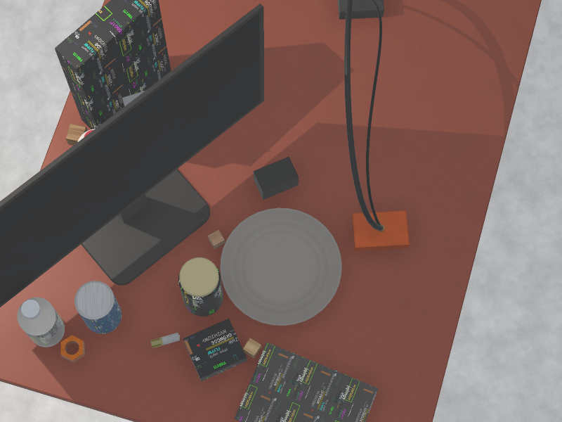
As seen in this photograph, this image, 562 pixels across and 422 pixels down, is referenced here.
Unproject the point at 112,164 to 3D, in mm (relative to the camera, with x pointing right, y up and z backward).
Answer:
(-262, 71, -1931)

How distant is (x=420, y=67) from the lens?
91.97 inches

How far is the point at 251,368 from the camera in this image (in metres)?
2.159

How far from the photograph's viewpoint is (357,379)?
2156 millimetres

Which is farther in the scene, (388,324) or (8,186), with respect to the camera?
(8,186)

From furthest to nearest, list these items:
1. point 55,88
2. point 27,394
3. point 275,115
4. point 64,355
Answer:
point 55,88 → point 27,394 → point 275,115 → point 64,355

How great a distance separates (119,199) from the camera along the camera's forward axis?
6.821ft

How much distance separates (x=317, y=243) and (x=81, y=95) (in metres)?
0.488

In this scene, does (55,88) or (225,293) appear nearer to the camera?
(225,293)

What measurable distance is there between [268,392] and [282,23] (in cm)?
70.3

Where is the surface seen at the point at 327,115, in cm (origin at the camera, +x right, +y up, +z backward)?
(8.6, 17.6, -230.5)

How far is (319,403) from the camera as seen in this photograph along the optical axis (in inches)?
83.77

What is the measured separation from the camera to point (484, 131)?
7.542 feet

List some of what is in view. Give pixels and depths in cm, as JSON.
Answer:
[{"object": "block", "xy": [275, 178], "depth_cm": 221.6}]

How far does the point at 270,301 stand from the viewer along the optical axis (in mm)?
2192

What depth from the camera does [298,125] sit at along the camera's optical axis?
2.298 m

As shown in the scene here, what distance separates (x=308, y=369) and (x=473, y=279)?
1.059m

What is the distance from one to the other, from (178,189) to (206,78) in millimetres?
369
